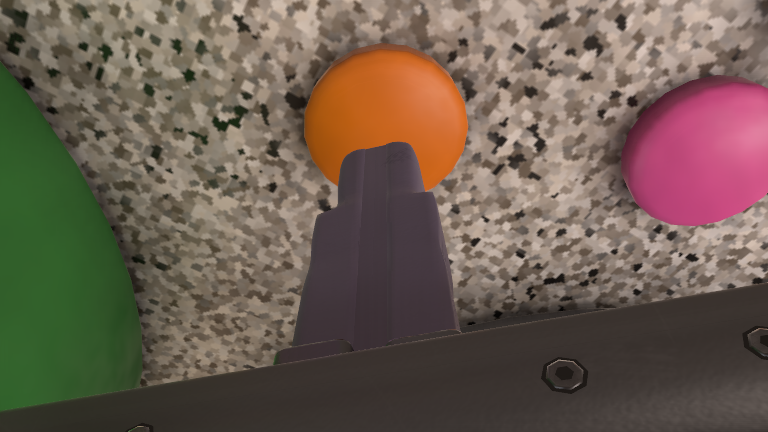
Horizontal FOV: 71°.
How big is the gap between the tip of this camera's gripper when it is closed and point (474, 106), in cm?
8.5

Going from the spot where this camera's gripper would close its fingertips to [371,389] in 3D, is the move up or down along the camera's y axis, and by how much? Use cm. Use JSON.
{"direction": "down", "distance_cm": 3.1}

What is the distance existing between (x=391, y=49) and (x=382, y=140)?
0.035m

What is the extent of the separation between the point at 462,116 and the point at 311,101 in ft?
0.192

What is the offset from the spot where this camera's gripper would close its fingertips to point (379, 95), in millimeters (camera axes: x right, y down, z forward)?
(-2, -34, 49)

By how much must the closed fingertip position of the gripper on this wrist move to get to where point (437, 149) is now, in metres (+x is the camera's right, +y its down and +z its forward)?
(0.021, -0.015, 0.061)

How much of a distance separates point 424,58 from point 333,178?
60 millimetres

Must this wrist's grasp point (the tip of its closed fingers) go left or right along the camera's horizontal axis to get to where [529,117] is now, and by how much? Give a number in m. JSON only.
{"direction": "right", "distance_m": 0.060}

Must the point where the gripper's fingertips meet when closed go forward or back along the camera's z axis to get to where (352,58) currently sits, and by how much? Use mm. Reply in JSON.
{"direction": "forward", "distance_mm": 45}

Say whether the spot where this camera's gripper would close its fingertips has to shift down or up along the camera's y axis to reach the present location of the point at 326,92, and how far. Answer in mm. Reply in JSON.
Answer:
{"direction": "up", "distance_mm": 35}

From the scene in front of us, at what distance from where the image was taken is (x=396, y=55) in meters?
0.196

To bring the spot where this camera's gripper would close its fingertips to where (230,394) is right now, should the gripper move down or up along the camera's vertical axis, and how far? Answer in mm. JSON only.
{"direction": "down", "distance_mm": 33}

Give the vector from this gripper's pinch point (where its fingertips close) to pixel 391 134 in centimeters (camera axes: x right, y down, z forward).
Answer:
(0.3, -2.1, 5.8)

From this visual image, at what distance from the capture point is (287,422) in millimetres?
61

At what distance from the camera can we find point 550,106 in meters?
0.220

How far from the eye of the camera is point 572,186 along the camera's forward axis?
241 mm

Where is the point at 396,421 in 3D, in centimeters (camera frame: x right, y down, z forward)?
(0.1, 2.2, 5.8)

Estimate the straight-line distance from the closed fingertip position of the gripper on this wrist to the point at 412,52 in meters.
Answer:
0.069

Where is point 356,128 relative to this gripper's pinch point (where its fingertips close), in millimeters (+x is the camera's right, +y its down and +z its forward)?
(-11, -23, 56)

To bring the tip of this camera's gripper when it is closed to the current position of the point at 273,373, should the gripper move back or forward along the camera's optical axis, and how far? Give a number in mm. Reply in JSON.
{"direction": "back", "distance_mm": 84}
